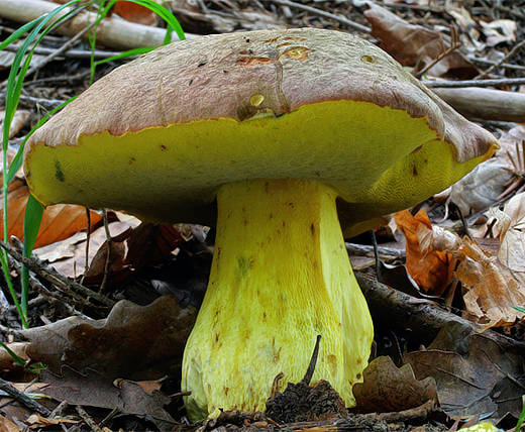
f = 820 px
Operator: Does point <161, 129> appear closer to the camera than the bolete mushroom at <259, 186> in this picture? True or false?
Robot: true
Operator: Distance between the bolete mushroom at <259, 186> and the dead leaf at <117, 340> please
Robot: 63 mm
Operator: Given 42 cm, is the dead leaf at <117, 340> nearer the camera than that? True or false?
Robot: true
